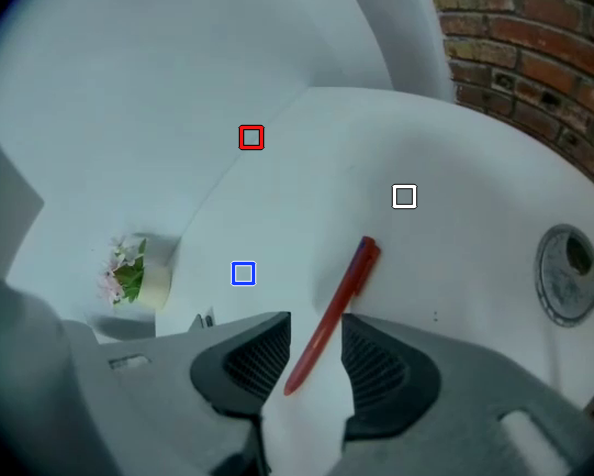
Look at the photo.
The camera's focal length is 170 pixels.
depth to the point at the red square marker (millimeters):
376
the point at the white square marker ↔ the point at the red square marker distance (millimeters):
396
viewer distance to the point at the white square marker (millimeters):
116
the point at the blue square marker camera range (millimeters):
212
